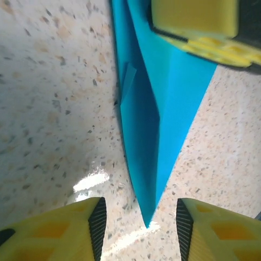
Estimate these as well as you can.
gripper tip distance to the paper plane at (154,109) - 6 cm.
